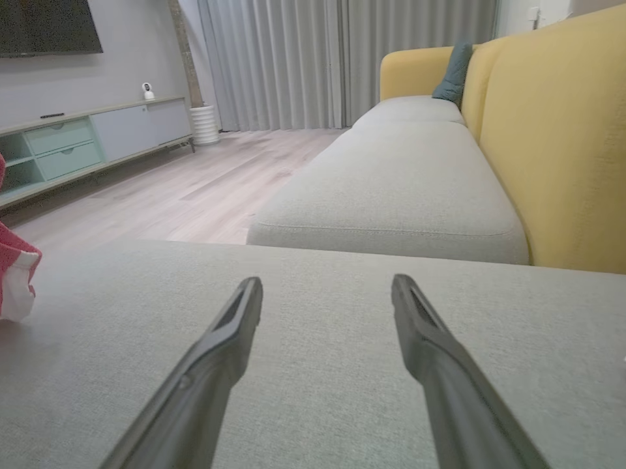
Measured in 3D, the distance from the surface at <338, 41> to the yellow backrest near <610, 142> is 3520 millimetres.
Of the pair the yellow backrest near <610, 142> and the surface at <402, 56>, the one farther out is the surface at <402, 56>.
The surface at <91, 316> has a depth from the camera of 379 millimetres.
Comparing the surface at <523, 286> and the surface at <551, 396>, the more distant object is the surface at <523, 286>.
From the viewpoint of this photo, the surface at <499, 215> is 602 millimetres away.
The distance separating the surface at <402, 56> and the surface at <91, 316> is roughly 2795 millimetres.
In the depth comparison of the surface at <338, 41> and the surface at <130, 396>, the closer one is the surface at <130, 396>.
